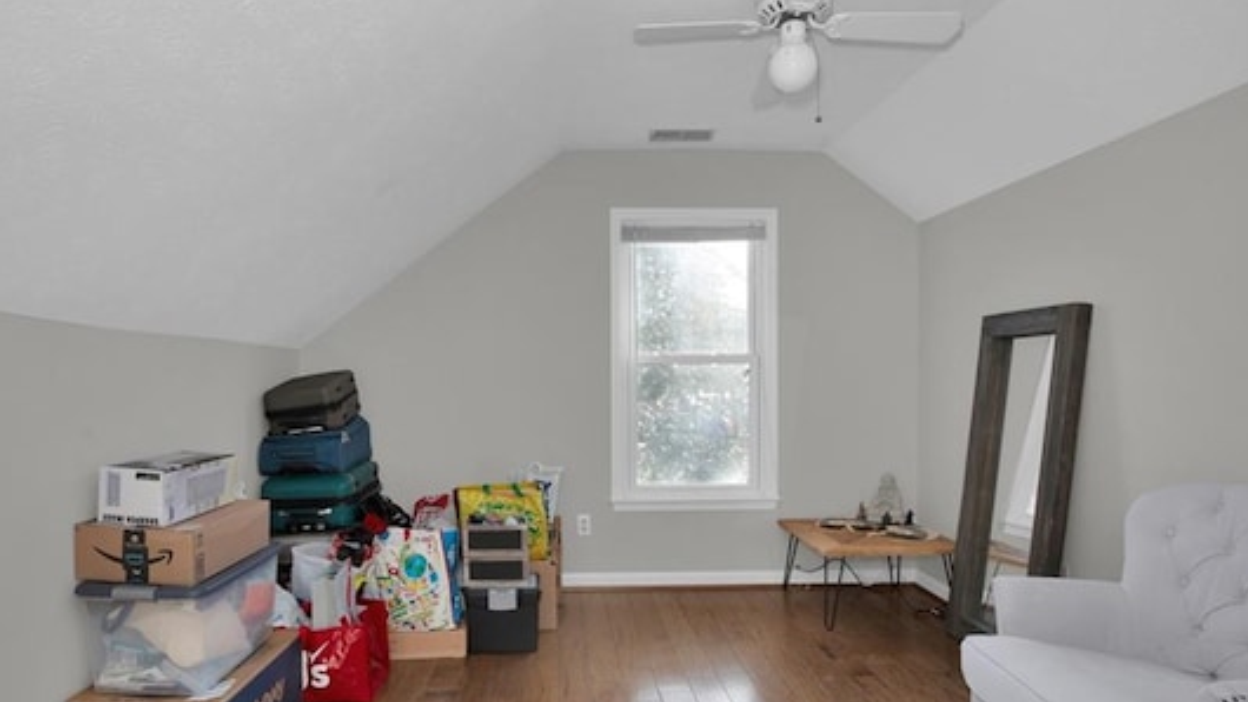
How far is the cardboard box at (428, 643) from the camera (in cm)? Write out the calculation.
Opposite edges: (389, 643), (467, 643)
True size ≈ 33.9 cm
Size in pixels = 467 − 389 = 78 px
Focal length ≈ 790 px
Depth = focal length × true size ÷ size in pixels = 790 × 33.9 ÷ 78 = 343.3 cm
